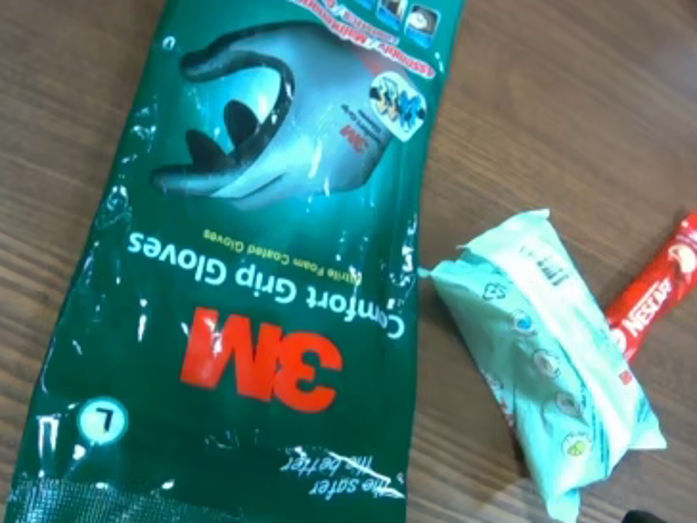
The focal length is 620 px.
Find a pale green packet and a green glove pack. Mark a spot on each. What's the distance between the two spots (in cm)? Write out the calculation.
Pale green packet: at (512, 290), depth: about 25.5 cm
Green glove pack: at (215, 454), depth: about 21.4 cm
Offset in the image plane: about 13.1 cm
Depth offset = 25.5 - 21.4 = 4.1 cm
Straight-line distance = sqrt(offset in the image plane^2 + depth offset^2) = sqrt(13.1^2 + 4.1^2) = 13.7 cm
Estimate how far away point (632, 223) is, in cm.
35.1
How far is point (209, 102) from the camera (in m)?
0.245
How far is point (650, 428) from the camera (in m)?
0.261
